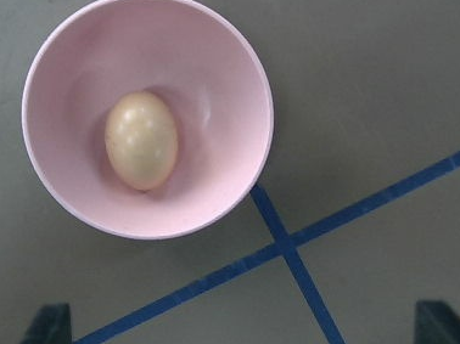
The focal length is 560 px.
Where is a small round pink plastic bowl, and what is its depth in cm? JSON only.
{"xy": [163, 44], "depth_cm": 33.8}
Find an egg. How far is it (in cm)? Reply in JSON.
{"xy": [141, 135], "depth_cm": 32.2}
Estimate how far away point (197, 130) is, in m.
0.352
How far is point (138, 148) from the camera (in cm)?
32.2
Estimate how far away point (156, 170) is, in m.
0.326
